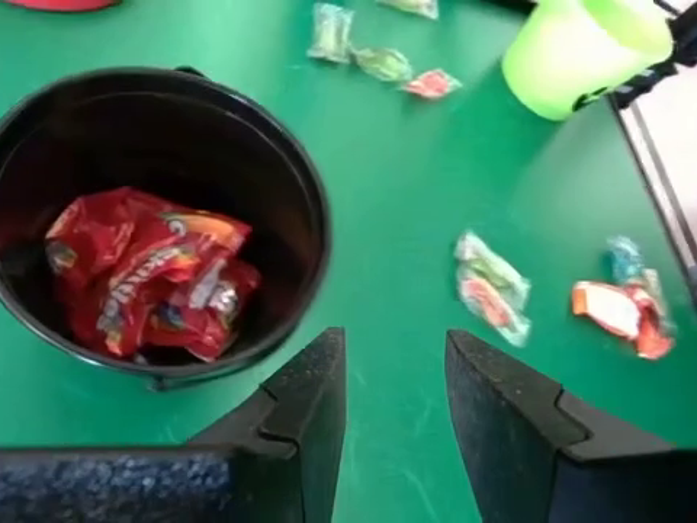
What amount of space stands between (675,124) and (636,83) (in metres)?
2.278

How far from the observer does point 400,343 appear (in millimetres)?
353

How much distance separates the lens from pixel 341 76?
0.438 m

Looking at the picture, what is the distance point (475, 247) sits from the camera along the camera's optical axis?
0.411 m

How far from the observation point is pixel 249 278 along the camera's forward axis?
0.299 m

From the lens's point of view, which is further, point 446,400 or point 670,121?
point 670,121

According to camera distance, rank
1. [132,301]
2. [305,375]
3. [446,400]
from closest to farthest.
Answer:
[305,375]
[132,301]
[446,400]

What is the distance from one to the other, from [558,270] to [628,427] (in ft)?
1.392

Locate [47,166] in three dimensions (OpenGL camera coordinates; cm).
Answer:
(-14.2, 4.5, -22.2)

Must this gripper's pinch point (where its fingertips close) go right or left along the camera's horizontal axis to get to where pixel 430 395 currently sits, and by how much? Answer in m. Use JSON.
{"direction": "right", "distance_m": 0.049}

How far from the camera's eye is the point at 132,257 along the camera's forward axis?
253mm

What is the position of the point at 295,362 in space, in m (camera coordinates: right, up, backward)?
(-0.009, -0.018, -0.084)

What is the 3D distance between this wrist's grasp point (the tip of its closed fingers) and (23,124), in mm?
189

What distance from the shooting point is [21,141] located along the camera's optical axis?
0.654 ft

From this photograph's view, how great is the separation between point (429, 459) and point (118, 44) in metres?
0.382

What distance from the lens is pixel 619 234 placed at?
20.22 inches

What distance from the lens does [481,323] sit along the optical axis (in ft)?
1.280

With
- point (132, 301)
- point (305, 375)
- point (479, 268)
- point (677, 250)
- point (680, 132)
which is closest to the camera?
point (305, 375)

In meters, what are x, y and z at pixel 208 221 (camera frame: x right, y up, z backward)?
(-0.083, 0.023, -0.279)

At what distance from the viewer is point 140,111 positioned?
23.9 centimetres

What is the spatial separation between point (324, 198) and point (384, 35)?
324 millimetres

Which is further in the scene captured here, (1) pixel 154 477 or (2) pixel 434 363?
(2) pixel 434 363

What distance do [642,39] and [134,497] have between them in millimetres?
630

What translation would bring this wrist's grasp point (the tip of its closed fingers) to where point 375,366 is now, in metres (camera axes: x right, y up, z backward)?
(0.008, -0.056, -0.228)

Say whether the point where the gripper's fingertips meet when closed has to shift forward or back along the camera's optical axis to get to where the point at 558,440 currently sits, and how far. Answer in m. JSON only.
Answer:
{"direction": "back", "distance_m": 0.050}

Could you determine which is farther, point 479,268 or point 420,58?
point 420,58

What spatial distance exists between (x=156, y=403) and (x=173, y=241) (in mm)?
96
